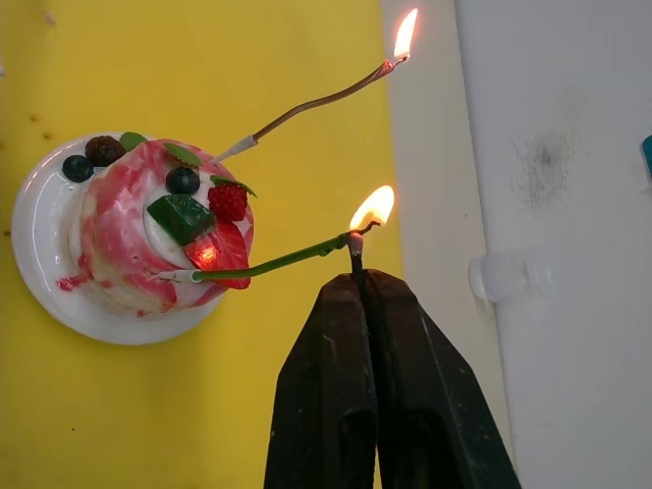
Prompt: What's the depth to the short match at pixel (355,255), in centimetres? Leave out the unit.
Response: 10.5

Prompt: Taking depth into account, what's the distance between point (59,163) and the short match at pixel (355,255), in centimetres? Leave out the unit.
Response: 18.3

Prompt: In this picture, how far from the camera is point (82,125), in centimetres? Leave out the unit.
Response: 23.1

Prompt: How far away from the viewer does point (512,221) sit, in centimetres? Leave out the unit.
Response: 63.8

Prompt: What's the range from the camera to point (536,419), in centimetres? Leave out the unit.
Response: 58.5

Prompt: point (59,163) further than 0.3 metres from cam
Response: No

